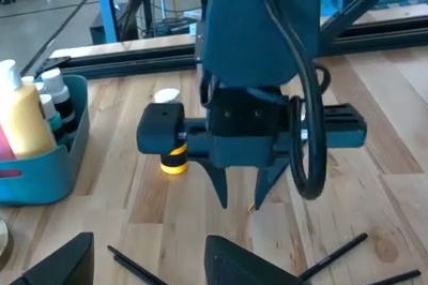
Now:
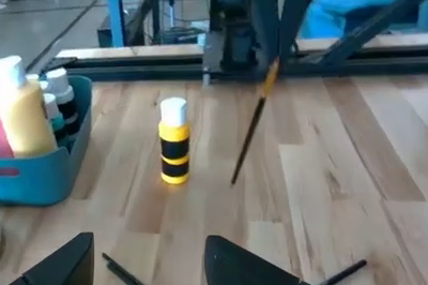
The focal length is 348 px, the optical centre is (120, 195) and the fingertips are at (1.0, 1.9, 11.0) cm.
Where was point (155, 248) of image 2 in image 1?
[159, 237]
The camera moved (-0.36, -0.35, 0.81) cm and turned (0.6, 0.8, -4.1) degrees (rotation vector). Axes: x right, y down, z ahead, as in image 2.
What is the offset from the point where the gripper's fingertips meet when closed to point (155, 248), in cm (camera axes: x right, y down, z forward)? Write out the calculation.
Match in image 1: (159, 237)
Lens distortion: small
Without the rotation = (159, 237) rotated by (-0.6, -0.8, 4.1) degrees = (151, 243)
Parallax in y = 243 - 248 = -5 px, too small to triangulate
Depth ≈ 34.8 cm
Right of the camera = (x - centre x) · depth / focal length = (155 - 120) · 34.8 / 348 = 3.5 cm
Down from the camera = (y - centre y) · depth / focal length = (248 - 195) · 34.8 / 348 = 5.3 cm
Offset = (right, down, depth) - fingertips = (3.5, 5.3, 34.8) - (1.0, 1.9, 11.0) = (2.5, 3.4, 23.8) cm
Would closing now pinch that exact spot? no
